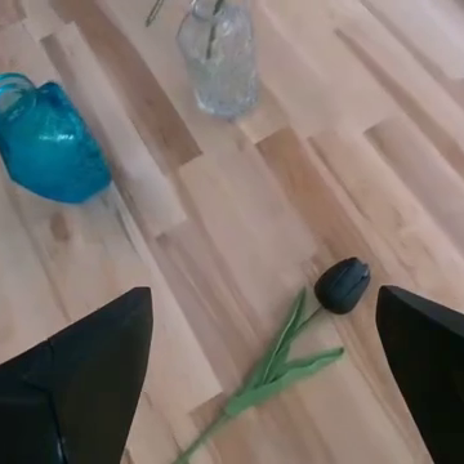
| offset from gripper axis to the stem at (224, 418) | 1.5 centimetres to the left, then 19.8 centimetres down. |
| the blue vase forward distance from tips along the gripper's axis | 21.9 centimetres. |
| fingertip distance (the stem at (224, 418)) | 25.7 centimetres. |
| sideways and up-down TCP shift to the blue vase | 14.7 centimetres to the left, then 0.9 centimetres up. |
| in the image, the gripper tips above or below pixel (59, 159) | Below. |
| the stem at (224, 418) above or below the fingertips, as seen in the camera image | Below. |
